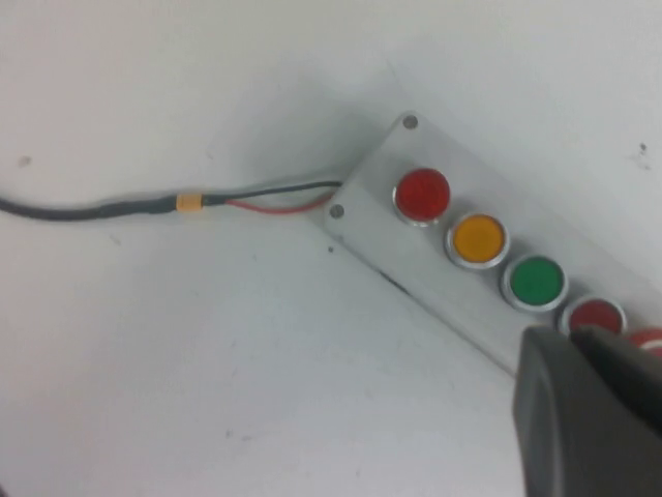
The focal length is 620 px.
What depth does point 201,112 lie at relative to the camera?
38.9 cm

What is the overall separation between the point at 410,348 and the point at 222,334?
0.367 ft

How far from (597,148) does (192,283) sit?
0.254m

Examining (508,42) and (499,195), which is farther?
(508,42)

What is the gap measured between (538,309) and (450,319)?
41 millimetres

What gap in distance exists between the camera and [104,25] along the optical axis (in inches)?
15.78

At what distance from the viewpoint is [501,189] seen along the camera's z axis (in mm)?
304

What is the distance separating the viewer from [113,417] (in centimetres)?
37.6

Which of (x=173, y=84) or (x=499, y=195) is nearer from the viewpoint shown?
(x=499, y=195)

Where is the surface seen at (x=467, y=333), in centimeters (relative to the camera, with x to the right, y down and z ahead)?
(7.1, 3.8, 30.6)

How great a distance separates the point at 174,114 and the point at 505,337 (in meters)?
0.238

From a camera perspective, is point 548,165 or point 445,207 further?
point 548,165

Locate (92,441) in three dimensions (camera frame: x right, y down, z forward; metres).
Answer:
(-0.137, 0.111, 0.375)

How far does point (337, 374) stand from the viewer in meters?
0.368

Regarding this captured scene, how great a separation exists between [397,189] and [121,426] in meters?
0.218

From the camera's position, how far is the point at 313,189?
0.380 metres

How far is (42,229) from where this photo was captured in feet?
1.280

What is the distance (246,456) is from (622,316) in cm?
21.7

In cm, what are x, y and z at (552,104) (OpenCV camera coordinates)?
(13.7, -9.0, 37.6)

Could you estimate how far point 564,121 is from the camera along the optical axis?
37.4 cm

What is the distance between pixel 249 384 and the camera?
37.2 centimetres
